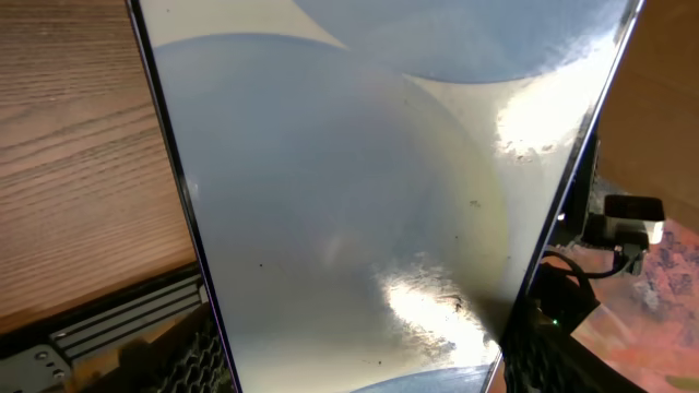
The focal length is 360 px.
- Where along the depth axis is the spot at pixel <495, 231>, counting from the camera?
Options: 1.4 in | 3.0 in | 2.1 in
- 3.0 in
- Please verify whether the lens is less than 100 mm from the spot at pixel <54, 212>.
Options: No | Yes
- No
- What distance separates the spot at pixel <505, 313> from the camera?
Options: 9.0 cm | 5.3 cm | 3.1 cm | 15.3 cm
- 9.0 cm
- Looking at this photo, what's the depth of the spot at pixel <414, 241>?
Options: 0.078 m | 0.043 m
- 0.078 m
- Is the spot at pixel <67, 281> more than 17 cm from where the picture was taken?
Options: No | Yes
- Yes
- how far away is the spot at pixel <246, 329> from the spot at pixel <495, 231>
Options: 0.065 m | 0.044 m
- 0.065 m
